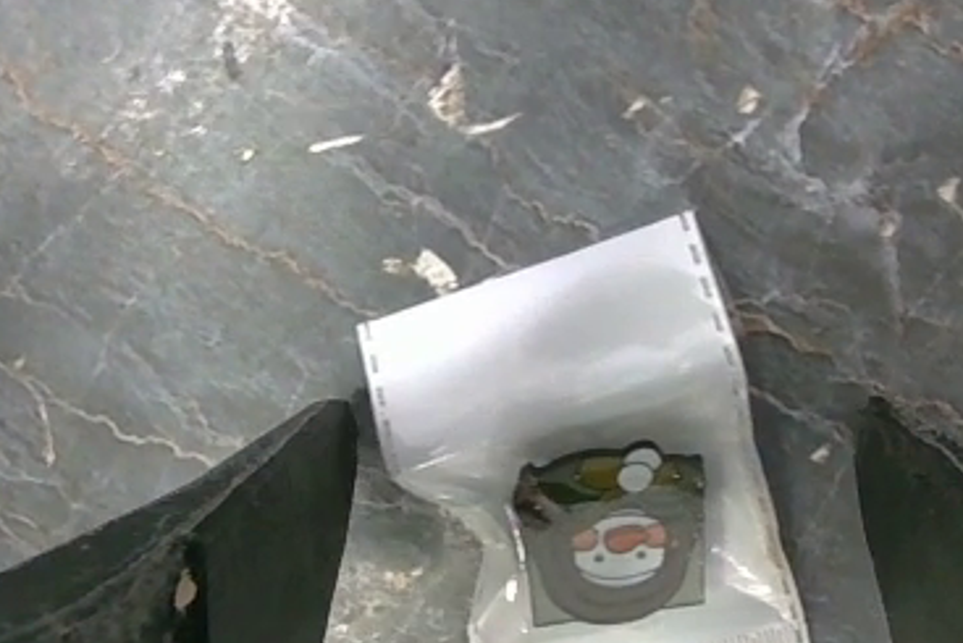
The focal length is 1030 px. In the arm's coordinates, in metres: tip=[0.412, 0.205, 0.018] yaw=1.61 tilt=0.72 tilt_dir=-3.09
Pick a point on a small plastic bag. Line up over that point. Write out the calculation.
Small plastic bag: at (560, 402)
Spot straight below the gripper: (601, 426)
Error right in the picture ≈ -0.006 m
Error up in the picture ≈ 0.003 m
Picture right, in the arm's axes = (cos(yaw), sin(yaw)) = (cos(1.61), sin(1.61)) = (-0.039, 0.999)
Picture up, in the arm's axes = (-sin(yaw), cos(yaw)) = (-0.999, -0.039)
Move = error right × picture right + error up × picture up = -0.006 × (-0.039, 0.999) + 0.003 × (-0.999, -0.039) = (-0.003, -0.006) m
Target = tip + move = (0.412, 0.205) + (-0.003, -0.006) = (0.409, 0.199) m
Distance to move = √((-0.003)² + (-0.006)²) = 0.007 m
Lined up before the move (within 0.02 m)? 0.007 < 0.02, so yes
